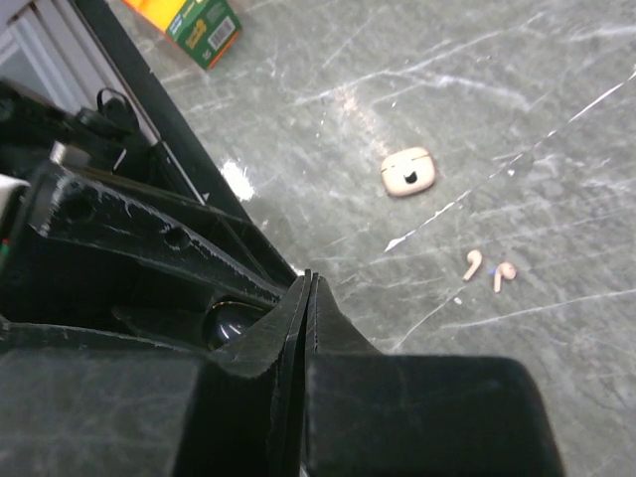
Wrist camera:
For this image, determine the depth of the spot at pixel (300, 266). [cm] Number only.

43.4

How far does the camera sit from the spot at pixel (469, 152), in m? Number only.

0.409

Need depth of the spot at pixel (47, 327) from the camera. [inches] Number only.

5.2

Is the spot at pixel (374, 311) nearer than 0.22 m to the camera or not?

no

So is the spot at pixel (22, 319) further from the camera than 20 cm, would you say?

no

